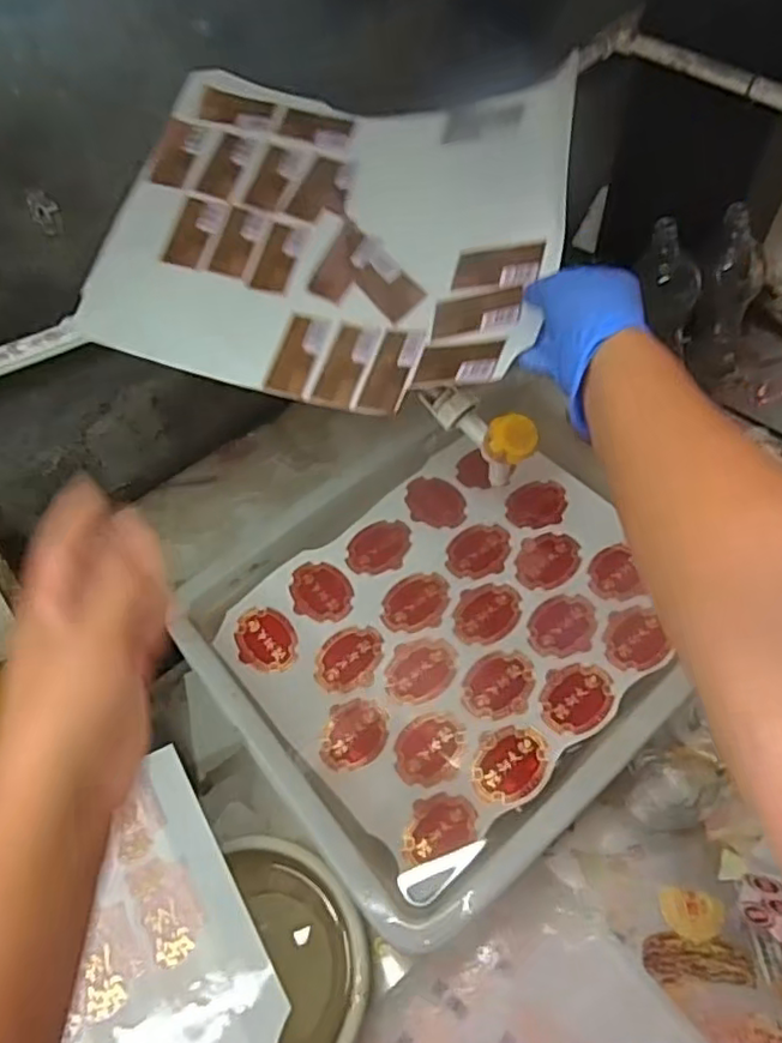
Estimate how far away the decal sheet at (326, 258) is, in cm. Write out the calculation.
Edges: (96, 255), (563, 255)
Actual size ≈ 37.8 cm
Apparent size = 563 - 96 = 467 px
Focal length ≈ 710 px
Depth = focal length · actual size / apparent size = 710 · 37.8 / 467 = 57.5 cm
